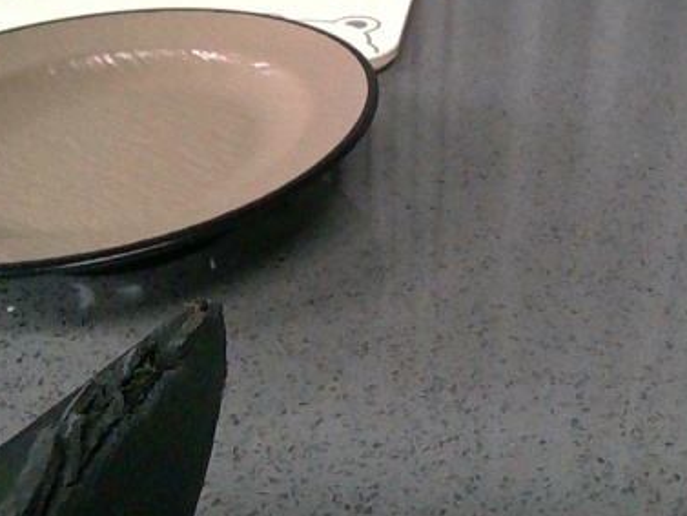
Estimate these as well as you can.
To be level with the taupe plate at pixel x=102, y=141, the gripper must still advance 21.9 centimeters.
From the hand's current position, the taupe plate is to the left.
